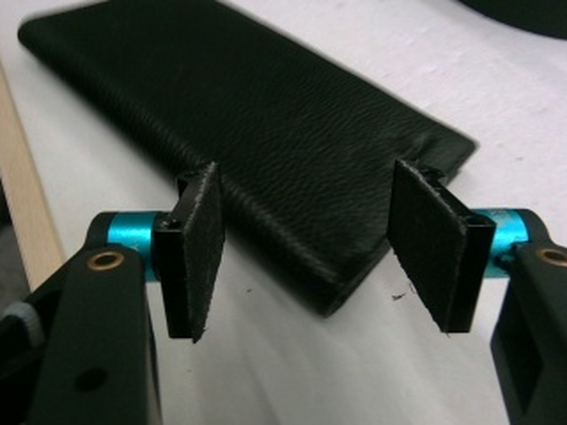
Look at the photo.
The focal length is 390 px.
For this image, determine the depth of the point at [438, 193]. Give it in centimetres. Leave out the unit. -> 8.6
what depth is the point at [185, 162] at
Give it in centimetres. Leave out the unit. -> 13.5
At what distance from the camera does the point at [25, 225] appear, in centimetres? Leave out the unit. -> 13.1
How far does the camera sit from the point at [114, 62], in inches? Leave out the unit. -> 6.7
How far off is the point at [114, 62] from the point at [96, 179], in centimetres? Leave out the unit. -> 6.0
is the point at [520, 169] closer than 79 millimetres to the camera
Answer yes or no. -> no
